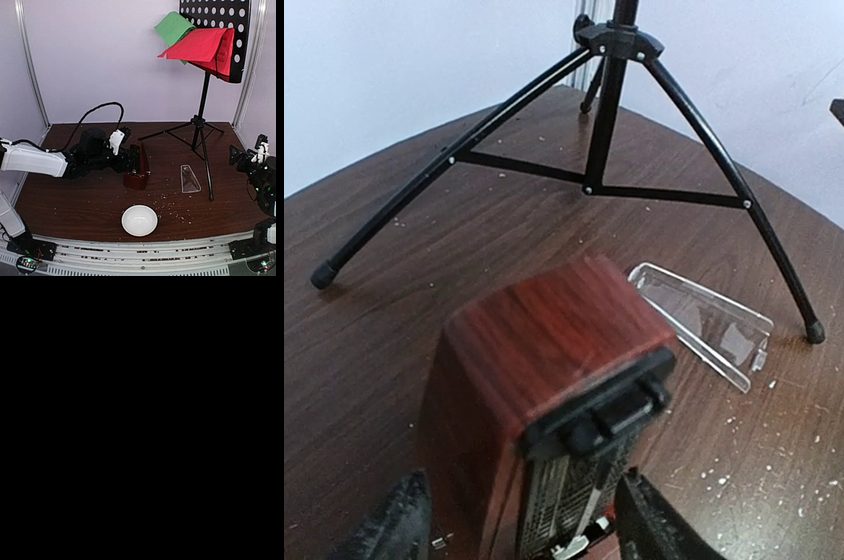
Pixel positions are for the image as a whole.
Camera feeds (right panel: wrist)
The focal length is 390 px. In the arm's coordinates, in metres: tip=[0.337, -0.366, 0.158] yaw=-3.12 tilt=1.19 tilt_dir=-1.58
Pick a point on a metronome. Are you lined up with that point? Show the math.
Metronome: at (543, 338)
Where the gripper would land if lowered vertically: (522, 492)
Error right in the picture: about 0.000 m
Error up in the picture: about 0.012 m
Picture right, in the arm's axes = (cos(yaw), sin(yaw)) = (cos(-3.12), sin(-3.12)) = (-1.000, -0.022)
Picture up, in the arm's axes = (-sin(yaw), cos(yaw)) = (0.022, -1.000)
Move = error right * picture right + error up * picture up = 0.000 * (-1.000, -0.022) + 0.012 * (0.022, -1.000) = (0.000, -0.012) m
Target = tip + move = (0.337, -0.366) + (0.000, -0.012) = (0.337, -0.378) m
Length of the move = sqrt(0.000^2 + (-0.012)^2) = 0.012 m
Lined up (within 0.02 m)? 0.012 < 0.02, so yes
